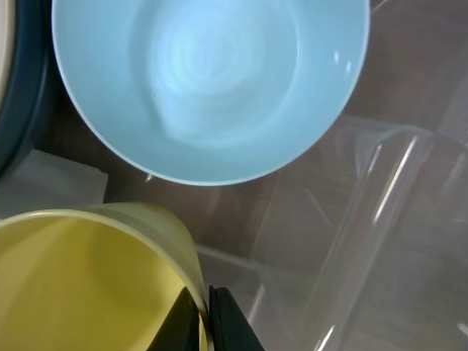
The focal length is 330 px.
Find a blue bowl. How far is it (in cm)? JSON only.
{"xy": [210, 82], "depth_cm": 17.1}
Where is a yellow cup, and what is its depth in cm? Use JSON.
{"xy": [54, 292], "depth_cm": 13.2}
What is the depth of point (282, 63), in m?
0.167
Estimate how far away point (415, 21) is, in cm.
18.6
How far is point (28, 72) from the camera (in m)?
0.128
